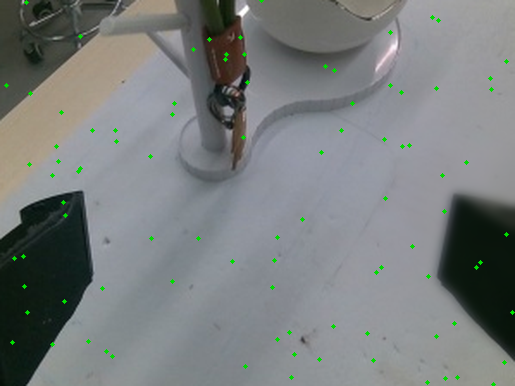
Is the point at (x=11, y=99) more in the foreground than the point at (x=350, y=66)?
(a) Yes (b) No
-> (b)
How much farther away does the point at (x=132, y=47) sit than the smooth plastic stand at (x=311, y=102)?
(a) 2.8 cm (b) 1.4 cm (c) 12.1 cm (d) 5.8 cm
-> (d)
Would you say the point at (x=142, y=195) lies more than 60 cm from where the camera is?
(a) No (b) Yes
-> (a)
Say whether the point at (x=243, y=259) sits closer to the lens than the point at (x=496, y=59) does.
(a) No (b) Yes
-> (b)
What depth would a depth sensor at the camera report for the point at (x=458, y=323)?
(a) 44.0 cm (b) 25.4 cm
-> (b)
